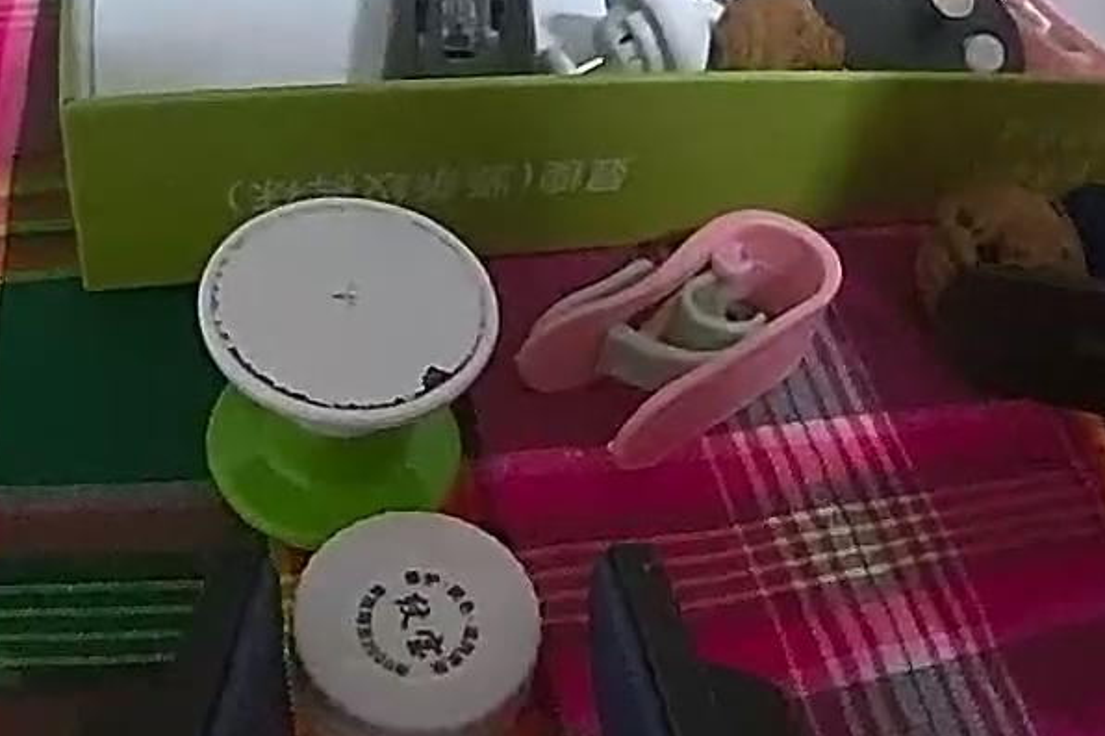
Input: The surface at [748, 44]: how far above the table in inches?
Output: 1.0 inches
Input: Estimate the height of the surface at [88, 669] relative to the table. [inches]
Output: 0.0 inches
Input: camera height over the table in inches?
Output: 5.1 inches
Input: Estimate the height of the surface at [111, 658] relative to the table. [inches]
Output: 0.0 inches
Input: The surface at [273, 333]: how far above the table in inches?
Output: 1.2 inches
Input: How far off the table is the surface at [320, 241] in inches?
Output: 1.3 inches
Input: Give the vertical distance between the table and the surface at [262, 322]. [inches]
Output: 1.2 inches
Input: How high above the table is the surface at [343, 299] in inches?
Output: 1.2 inches
